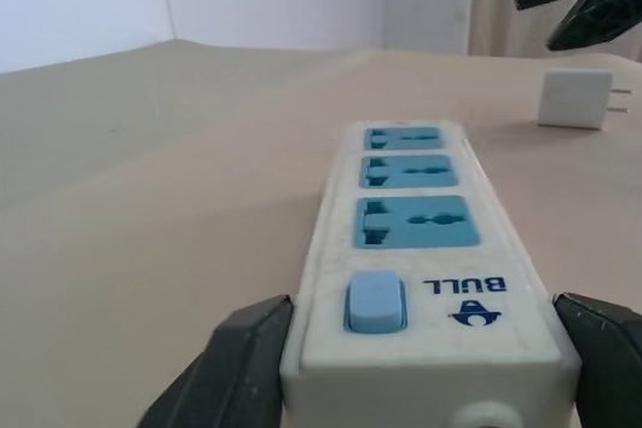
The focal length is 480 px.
Input: More than 3 cm wide: is that true of the white charger near (573,98)?
Output: yes
Input: What is the depth value of the white charger near (573,98) (centimetres)?
Output: 32.6
